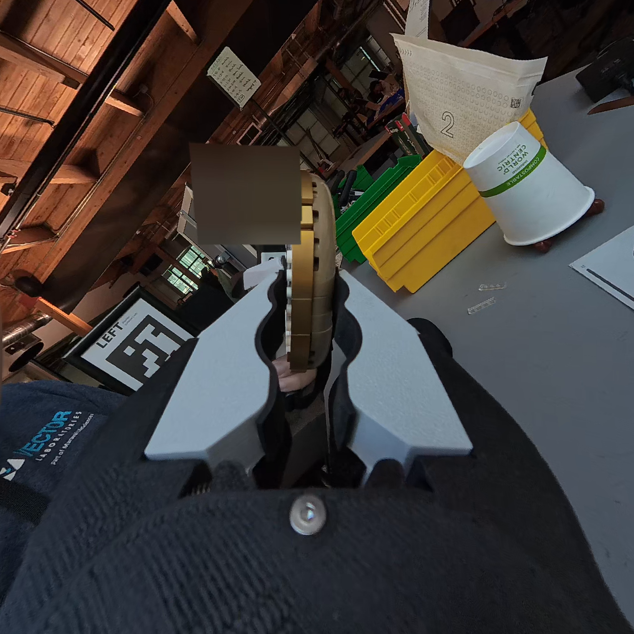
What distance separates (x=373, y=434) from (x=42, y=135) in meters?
5.175

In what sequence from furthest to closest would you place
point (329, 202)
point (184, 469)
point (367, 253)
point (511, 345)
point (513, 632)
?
point (367, 253) > point (511, 345) > point (329, 202) > point (184, 469) > point (513, 632)

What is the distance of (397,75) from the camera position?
353.1 cm

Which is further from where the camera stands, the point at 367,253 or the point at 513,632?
the point at 367,253

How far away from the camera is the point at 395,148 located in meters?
1.743

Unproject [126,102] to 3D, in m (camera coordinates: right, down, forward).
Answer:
(-2.494, -2.810, 3.858)

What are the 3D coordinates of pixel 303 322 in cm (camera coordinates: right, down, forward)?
(-0.6, 0.2, 12.6)

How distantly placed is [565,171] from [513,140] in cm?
6.8

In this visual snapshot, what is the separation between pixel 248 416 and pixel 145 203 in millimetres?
5831

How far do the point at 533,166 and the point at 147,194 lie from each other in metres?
5.670

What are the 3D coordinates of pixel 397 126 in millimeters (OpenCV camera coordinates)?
(273, -653, 1025)

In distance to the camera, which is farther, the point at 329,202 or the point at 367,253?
the point at 367,253

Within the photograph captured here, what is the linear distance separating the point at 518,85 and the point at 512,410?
37.8 centimetres

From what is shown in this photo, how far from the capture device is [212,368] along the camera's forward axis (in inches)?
3.29

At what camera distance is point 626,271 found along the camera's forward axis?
10.35 inches

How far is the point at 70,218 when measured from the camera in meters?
4.726

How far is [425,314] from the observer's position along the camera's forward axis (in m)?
0.443

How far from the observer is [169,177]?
15.507ft

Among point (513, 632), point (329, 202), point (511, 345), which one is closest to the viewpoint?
point (513, 632)

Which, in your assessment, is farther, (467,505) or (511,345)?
(511,345)

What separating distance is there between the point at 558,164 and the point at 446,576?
0.401 metres

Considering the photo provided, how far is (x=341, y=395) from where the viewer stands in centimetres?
7.8

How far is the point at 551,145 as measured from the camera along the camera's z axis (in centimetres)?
48.0
